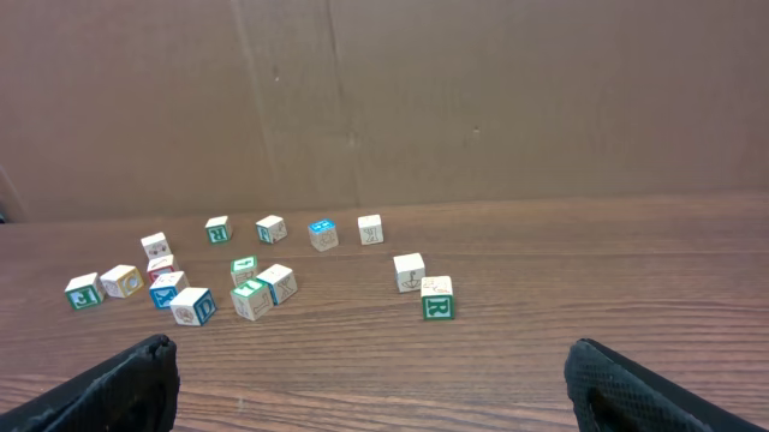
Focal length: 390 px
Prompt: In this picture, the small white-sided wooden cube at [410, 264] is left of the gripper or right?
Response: right

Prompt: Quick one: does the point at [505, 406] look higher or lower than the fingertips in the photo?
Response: lower

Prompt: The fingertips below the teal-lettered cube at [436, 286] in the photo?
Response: yes

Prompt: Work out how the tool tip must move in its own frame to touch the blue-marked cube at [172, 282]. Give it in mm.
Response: left 246 mm, then down 190 mm, then forward 306 mm

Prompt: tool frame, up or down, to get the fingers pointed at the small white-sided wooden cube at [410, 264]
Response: down

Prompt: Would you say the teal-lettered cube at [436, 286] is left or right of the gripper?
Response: right

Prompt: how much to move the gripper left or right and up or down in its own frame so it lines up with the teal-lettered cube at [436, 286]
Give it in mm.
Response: right 52 mm, then down 149 mm

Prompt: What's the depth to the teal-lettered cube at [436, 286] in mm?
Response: 378 mm

